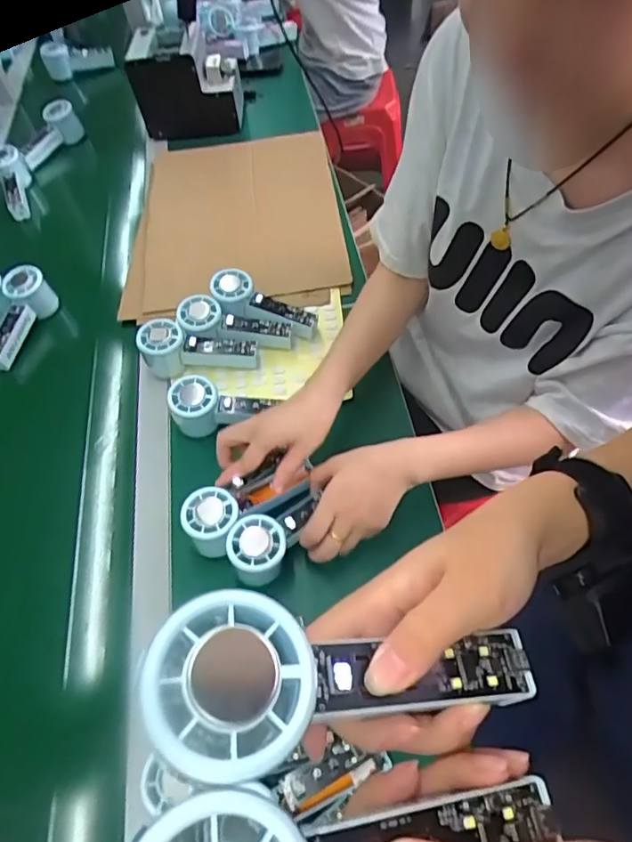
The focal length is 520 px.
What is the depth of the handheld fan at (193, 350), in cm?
67.9
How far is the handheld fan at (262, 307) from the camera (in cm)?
70.0
